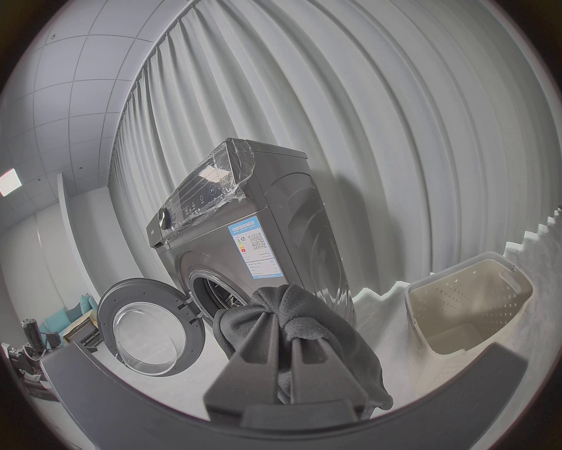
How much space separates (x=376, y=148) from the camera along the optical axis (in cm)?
57.5

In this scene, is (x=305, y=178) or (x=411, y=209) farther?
(x=411, y=209)

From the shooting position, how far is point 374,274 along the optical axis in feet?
2.353

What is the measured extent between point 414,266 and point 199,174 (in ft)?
3.246

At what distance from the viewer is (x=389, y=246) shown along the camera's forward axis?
0.672 metres

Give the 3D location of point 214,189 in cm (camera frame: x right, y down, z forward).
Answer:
(-10.9, -5.7, 23.2)

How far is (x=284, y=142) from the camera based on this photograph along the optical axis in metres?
0.683

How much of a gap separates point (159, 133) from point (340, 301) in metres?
1.748

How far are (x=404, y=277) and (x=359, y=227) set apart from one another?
1.438ft

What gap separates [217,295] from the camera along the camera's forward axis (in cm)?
57.7

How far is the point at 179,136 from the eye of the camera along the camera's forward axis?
92.6cm

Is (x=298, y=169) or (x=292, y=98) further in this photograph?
(x=292, y=98)

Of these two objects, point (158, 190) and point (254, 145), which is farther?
point (158, 190)

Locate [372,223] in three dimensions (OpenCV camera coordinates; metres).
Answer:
(0.414, -0.006, 0.631)

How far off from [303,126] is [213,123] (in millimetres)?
555

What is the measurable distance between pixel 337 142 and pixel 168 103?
54.22 inches

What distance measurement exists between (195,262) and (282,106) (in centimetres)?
74.0

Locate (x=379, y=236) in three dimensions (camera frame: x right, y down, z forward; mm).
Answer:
(463, 58, 647)

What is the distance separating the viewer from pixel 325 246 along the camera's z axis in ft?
1.489

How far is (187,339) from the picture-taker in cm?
46.0

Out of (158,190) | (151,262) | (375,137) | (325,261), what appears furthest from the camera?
(151,262)

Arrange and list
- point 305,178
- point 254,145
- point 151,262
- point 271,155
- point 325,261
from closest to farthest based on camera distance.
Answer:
1. point 254,145
2. point 271,155
3. point 325,261
4. point 305,178
5. point 151,262

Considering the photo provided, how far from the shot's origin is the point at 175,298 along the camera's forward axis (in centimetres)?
46.3
